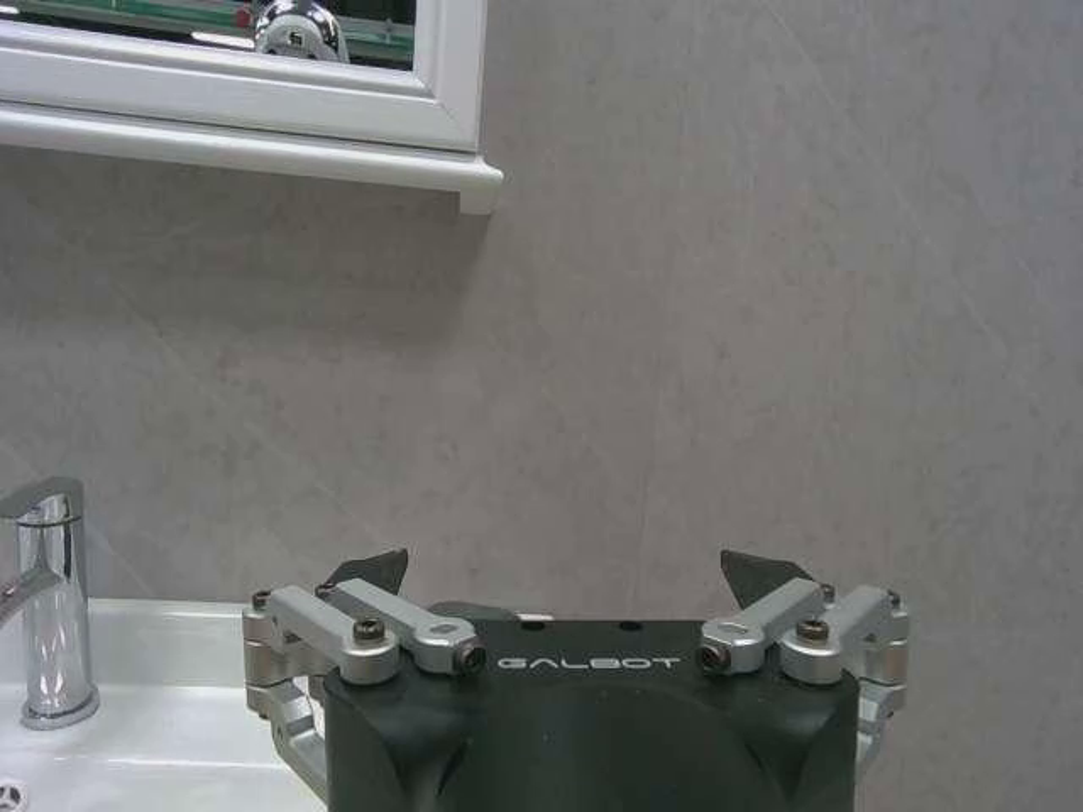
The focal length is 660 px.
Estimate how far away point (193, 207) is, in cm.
53.4
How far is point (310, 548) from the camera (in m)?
0.583
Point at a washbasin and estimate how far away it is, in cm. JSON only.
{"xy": [175, 740], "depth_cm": 49.9}
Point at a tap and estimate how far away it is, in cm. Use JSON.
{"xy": [46, 591], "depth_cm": 47.9}
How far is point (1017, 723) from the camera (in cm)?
68.8
